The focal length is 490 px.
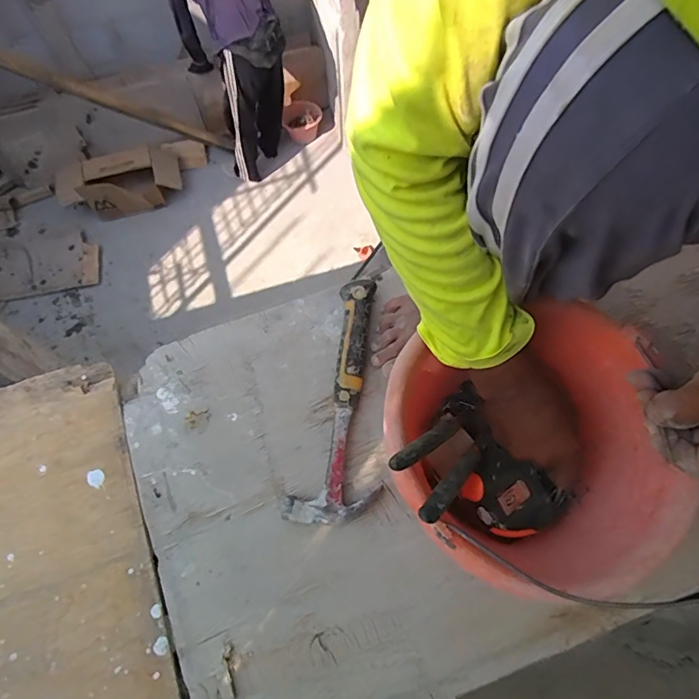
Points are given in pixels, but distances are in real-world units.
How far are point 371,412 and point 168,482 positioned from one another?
235mm

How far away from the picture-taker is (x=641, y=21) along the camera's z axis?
0.154 metres

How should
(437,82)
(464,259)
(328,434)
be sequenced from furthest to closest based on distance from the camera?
(328,434), (464,259), (437,82)

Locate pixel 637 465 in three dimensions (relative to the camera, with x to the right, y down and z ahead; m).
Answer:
(0.255, 0.103, 0.434)

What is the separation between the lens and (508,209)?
0.222 meters

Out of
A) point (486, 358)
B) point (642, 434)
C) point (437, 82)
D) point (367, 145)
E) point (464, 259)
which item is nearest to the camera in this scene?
point (437, 82)

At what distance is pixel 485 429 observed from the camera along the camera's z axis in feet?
1.596

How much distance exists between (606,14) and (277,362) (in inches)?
18.40

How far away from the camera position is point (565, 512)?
481mm

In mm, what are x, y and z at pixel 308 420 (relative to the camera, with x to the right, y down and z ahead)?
(-47, 81, 555)

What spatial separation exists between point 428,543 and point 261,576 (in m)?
0.176

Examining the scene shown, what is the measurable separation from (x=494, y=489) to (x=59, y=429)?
18.59 inches

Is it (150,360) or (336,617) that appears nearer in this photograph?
(336,617)

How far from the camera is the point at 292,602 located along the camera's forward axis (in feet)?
1.619

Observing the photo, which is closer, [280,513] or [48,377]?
[280,513]

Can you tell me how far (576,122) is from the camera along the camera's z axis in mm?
170

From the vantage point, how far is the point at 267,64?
2295 millimetres

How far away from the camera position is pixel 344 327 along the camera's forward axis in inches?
22.35

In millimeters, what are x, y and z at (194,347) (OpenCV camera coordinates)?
(-187, -3, 591)

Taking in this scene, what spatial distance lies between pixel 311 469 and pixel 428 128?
1.254 feet

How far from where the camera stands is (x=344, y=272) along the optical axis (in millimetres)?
2806

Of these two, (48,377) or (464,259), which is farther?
(48,377)

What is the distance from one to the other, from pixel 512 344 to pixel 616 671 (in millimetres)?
901
